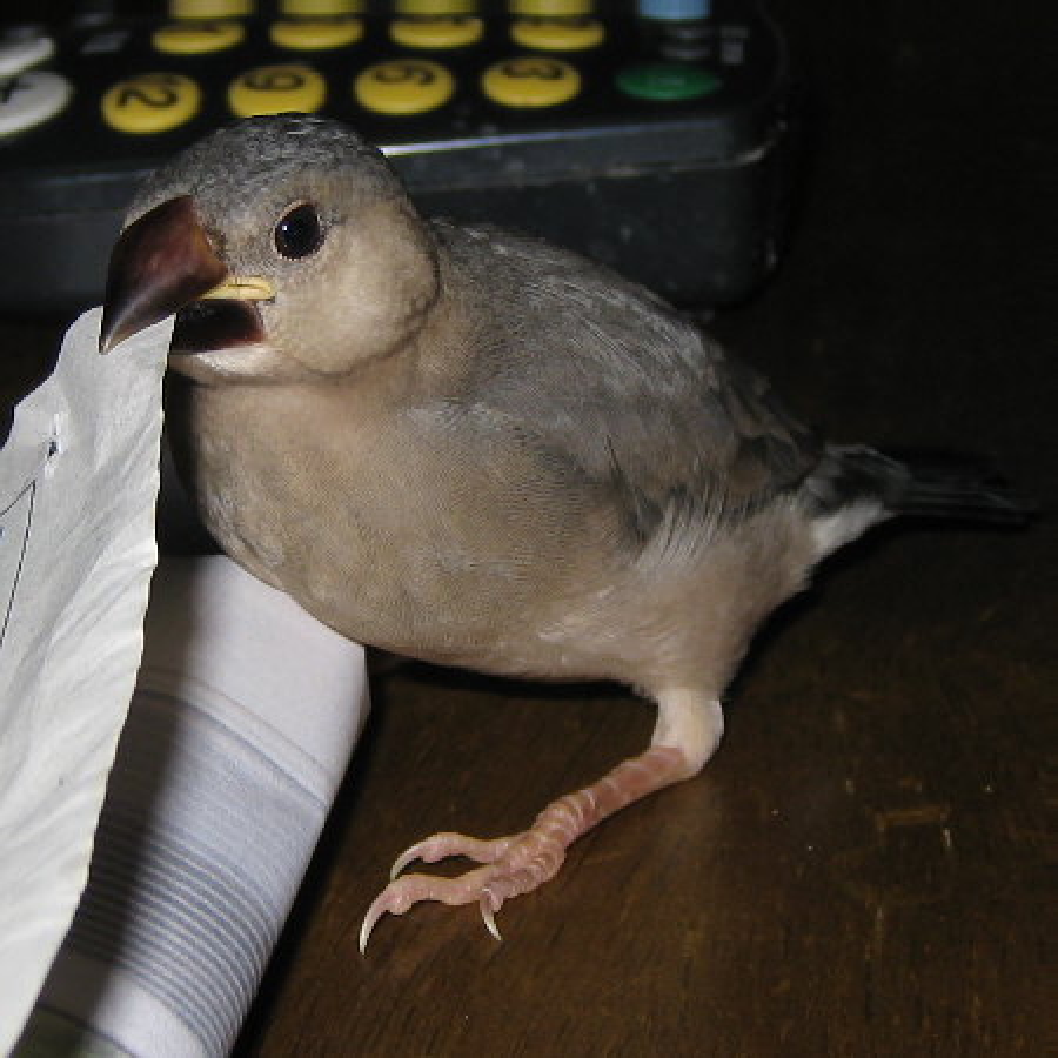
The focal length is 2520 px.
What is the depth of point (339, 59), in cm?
35.1
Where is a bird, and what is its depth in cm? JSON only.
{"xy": [483, 452], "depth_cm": 26.6}
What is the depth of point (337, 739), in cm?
25.5
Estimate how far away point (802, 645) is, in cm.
30.0
